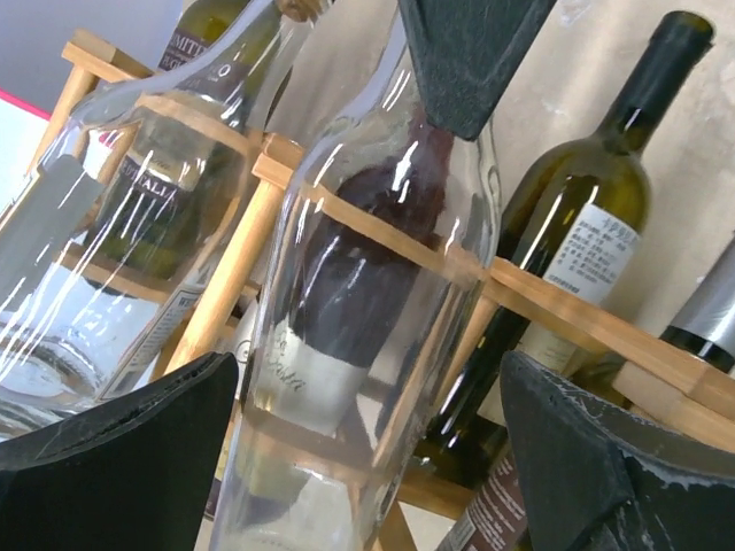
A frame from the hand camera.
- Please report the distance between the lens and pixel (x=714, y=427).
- 11.3 cm
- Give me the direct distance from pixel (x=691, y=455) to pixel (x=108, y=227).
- 21.1 cm
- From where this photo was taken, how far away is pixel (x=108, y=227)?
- 20.7 cm
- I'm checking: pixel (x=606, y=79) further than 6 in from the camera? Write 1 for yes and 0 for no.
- 1
